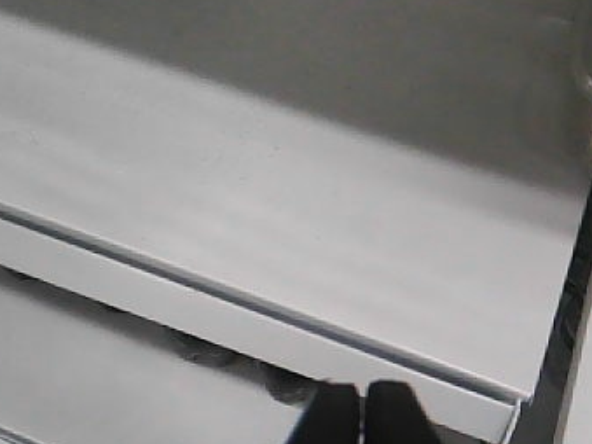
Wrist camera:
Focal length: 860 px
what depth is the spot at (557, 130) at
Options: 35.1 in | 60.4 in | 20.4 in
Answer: 20.4 in
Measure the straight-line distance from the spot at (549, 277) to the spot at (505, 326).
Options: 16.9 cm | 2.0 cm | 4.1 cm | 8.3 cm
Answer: 4.1 cm
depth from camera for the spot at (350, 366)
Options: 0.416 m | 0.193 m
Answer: 0.416 m
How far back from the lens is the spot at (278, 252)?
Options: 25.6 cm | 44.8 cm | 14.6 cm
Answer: 44.8 cm
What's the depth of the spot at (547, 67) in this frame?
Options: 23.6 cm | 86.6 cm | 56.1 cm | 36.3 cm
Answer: 56.1 cm
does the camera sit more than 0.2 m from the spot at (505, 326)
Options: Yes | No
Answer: Yes
